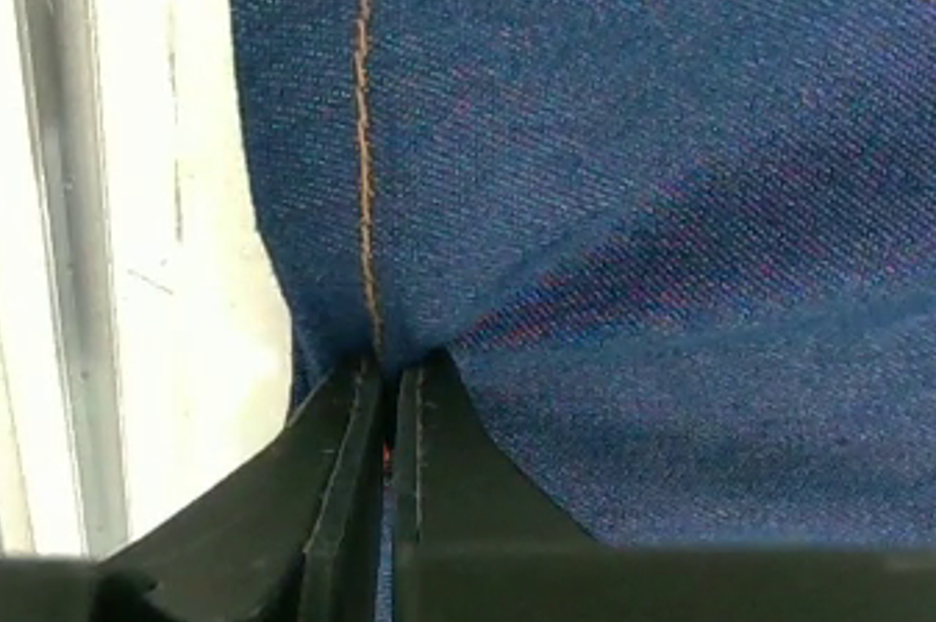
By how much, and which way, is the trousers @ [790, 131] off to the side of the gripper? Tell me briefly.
1.9 inches to the right to line up with the trousers @ [790, 131].
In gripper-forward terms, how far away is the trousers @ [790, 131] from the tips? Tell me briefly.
Around 0.5 inches to go.
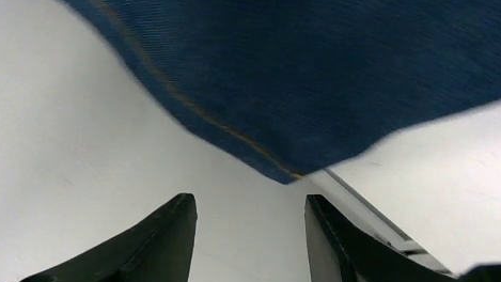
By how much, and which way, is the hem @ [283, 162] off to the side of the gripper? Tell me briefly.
0.6 inches to the right to line up with the hem @ [283, 162].
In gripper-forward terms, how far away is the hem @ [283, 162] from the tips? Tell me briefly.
Around 1.0 inches to go.
